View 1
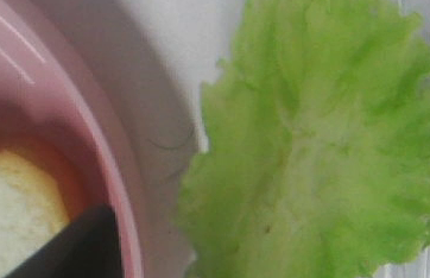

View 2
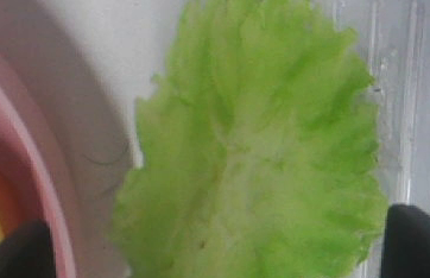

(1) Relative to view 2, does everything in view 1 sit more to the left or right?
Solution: right
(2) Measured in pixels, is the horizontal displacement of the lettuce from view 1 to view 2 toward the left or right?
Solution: left
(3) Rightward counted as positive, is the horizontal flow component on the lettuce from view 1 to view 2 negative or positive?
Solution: negative
